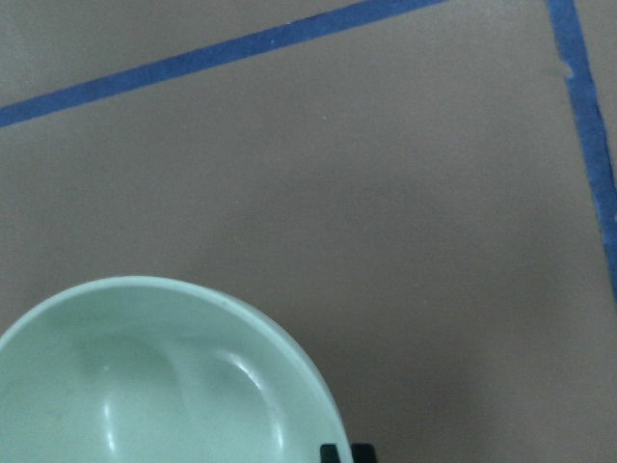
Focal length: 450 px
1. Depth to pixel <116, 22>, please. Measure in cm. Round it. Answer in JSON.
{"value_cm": 21}
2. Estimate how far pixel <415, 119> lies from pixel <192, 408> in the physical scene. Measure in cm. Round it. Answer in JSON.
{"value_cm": 15}
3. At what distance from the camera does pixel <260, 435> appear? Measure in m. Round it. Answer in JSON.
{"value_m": 0.19}
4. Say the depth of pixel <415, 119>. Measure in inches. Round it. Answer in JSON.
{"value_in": 7}
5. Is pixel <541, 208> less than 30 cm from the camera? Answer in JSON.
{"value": true}
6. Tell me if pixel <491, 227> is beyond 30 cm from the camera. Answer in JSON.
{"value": false}
